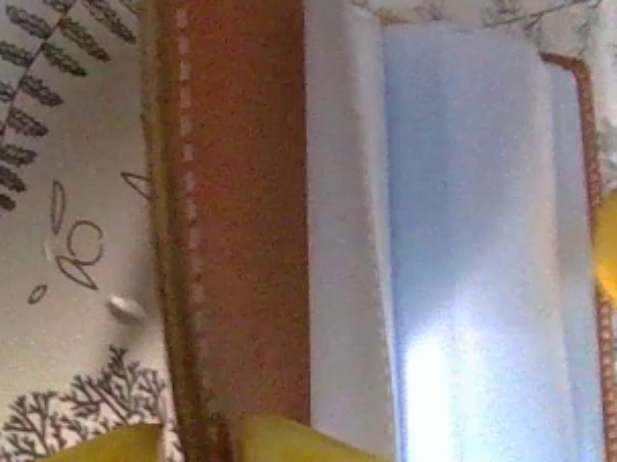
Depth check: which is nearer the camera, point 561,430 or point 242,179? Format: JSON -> {"value": "point 242,179"}
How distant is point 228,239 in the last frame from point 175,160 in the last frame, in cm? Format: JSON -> {"value_cm": 1.4}
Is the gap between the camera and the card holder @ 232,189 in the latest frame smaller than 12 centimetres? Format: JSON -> {"value": true}
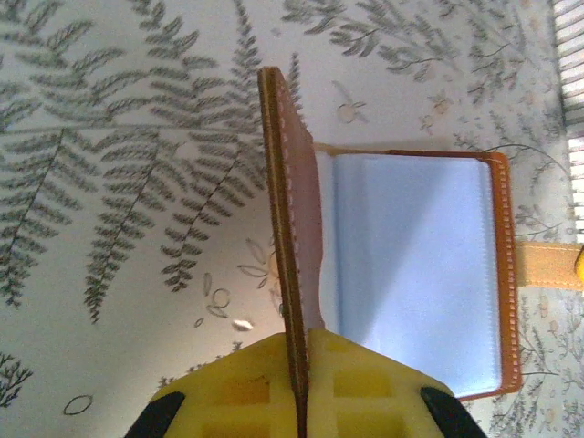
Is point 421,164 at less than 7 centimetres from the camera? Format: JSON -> {"value": false}
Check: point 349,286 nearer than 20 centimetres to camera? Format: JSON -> {"value": true}
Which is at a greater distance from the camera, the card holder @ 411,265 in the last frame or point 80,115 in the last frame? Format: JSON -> {"value": "card holder @ 411,265 in the last frame"}
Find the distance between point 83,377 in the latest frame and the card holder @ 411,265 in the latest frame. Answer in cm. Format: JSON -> {"value_cm": 11.1}
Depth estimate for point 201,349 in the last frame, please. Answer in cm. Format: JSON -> {"value_cm": 10.9}
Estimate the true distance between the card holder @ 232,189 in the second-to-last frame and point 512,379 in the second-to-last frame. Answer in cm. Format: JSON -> {"value_cm": 8.5}
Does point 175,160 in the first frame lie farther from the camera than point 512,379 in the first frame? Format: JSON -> {"value": false}
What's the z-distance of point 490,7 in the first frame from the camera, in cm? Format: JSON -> {"value_cm": 18.7}
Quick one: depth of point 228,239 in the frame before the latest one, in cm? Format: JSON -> {"value_cm": 9.3}
